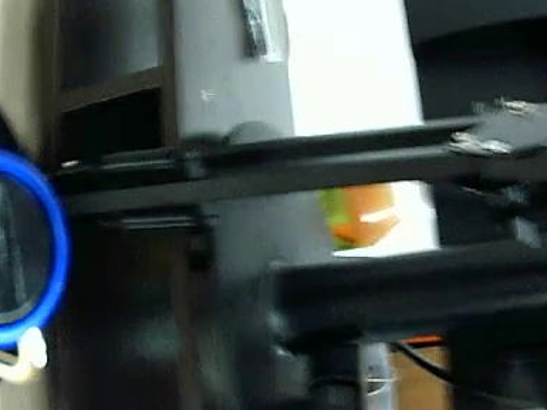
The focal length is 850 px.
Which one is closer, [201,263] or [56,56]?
[201,263]

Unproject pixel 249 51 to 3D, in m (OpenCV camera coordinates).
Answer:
(-0.015, -0.094, 0.510)

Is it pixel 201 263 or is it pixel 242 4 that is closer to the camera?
pixel 201 263

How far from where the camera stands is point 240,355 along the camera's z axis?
37.6 centimetres

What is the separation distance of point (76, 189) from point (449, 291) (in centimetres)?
17.9

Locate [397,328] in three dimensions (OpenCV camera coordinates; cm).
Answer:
(5.9, 5.9, 40.2)

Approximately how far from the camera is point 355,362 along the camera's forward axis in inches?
15.78

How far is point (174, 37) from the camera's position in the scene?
1.322 ft

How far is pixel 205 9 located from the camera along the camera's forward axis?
1.463ft

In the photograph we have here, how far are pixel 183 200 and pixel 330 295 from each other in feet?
0.338

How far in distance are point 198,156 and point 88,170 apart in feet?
0.177

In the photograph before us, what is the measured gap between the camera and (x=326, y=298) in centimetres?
40.8

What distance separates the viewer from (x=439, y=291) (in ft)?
1.289

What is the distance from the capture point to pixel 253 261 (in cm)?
41.0

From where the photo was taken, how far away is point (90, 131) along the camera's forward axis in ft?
1.448

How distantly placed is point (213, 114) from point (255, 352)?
0.125 meters

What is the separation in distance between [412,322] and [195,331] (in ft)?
0.351

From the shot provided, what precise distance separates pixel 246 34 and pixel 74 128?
12.9 cm

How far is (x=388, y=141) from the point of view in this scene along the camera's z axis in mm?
326

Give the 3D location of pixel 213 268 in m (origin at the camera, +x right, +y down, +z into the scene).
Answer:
(-0.026, 0.028, 0.367)
